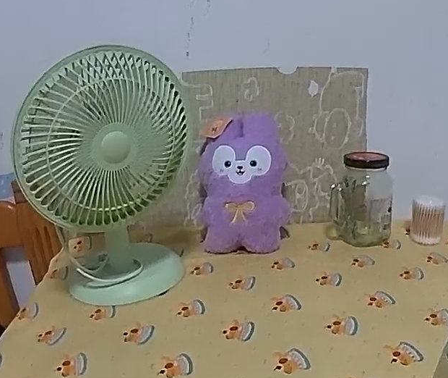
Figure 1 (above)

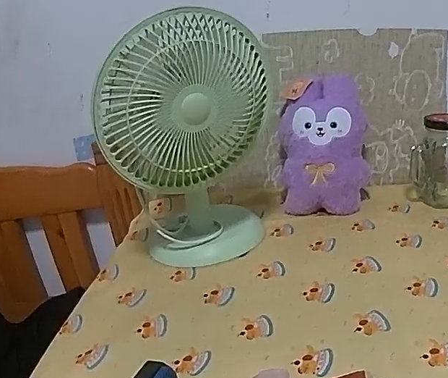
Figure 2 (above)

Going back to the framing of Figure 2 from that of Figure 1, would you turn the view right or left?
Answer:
Left.
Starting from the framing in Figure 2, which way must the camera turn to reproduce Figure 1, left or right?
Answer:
Right.
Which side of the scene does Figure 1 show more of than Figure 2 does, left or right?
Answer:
Right.
